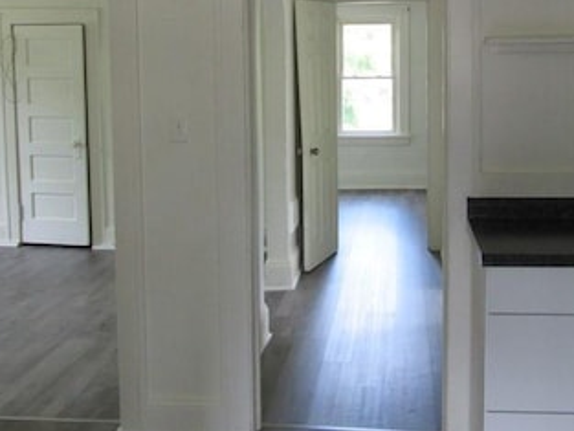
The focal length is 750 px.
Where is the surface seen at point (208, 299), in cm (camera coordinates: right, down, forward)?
(-31, 33, 305)

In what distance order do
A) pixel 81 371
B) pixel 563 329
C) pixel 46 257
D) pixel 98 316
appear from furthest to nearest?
pixel 46 257, pixel 98 316, pixel 81 371, pixel 563 329

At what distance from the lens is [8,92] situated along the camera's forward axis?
21.3 ft

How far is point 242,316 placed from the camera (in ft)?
10.0

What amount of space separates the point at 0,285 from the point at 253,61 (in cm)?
334

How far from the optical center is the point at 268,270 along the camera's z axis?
16.8 feet

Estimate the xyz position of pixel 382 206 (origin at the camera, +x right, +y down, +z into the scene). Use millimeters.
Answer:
(1034, -106, 8144)

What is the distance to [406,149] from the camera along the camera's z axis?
9031 mm

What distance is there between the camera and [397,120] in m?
8.95

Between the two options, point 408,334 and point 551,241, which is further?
point 408,334

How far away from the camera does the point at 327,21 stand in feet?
19.0

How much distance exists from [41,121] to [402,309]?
11.7ft

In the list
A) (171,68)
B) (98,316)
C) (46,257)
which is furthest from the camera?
(46,257)

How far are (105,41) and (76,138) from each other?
2.79ft

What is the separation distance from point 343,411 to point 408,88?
6.04 m

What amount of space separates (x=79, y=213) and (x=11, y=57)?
1445 millimetres

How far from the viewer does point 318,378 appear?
3.71m

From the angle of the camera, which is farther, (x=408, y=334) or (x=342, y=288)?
(x=342, y=288)

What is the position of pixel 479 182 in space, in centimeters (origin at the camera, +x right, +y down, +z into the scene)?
(74, -13, 286)

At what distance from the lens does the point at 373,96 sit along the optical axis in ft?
29.4

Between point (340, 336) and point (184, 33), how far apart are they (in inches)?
81.5

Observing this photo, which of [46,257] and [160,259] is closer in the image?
[160,259]

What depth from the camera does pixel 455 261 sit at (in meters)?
2.93
